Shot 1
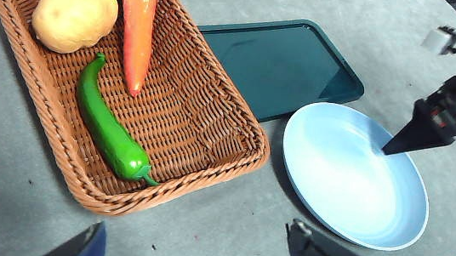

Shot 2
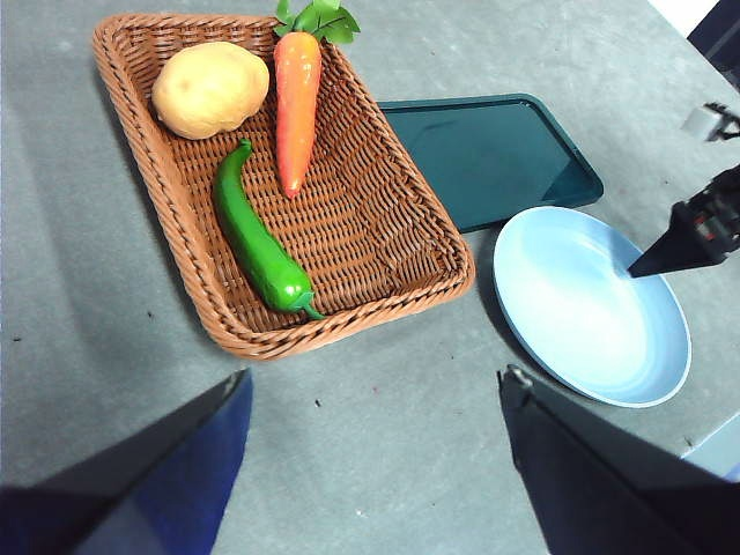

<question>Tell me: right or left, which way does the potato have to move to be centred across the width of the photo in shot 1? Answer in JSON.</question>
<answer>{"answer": "right"}</answer>
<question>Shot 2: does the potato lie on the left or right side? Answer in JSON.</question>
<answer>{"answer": "left"}</answer>
